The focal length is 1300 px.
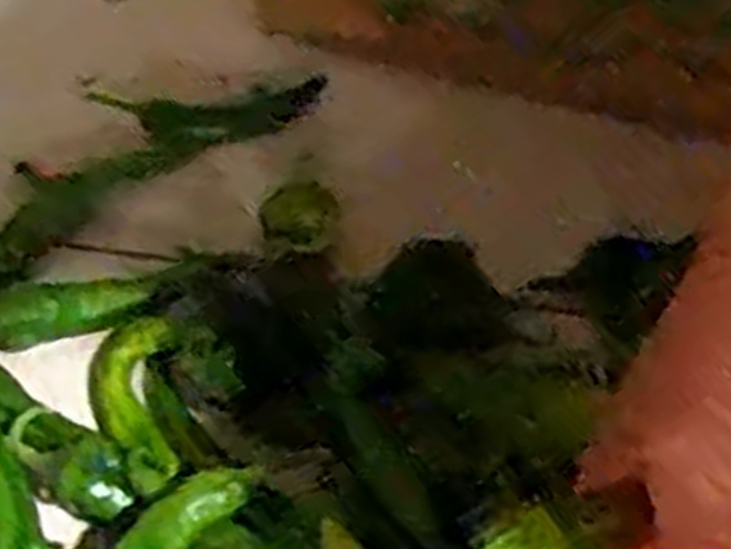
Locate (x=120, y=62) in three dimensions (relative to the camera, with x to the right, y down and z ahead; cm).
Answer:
(-15.1, -13.0, 78.7)

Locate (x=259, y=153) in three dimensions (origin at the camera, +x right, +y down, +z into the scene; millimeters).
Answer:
(-50, -58, 616)

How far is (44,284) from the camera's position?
1.939 feet

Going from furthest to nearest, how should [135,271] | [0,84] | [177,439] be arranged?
[0,84], [135,271], [177,439]

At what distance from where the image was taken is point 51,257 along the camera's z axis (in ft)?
2.006

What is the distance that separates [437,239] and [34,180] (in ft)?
0.691

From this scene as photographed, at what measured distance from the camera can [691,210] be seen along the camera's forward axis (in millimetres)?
561

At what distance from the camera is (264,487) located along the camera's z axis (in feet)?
1.594

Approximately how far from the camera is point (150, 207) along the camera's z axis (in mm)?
625

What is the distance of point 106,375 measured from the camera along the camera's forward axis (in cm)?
55.9

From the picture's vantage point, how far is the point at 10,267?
1.988 feet

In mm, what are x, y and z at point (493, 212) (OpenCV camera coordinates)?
(56, -27, 574)

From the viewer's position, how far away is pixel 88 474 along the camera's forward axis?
0.522 meters

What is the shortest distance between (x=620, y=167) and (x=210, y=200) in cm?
19.1

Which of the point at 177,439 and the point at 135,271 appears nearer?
the point at 177,439

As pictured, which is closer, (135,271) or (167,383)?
(167,383)

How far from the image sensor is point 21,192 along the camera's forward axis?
637mm

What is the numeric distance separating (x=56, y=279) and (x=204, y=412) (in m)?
0.122

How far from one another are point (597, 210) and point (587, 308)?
1.83 inches

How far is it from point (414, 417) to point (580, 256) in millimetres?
108

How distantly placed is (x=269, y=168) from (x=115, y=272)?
88 millimetres

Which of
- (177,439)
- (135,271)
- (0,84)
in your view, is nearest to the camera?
(177,439)

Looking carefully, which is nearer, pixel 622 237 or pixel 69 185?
pixel 622 237
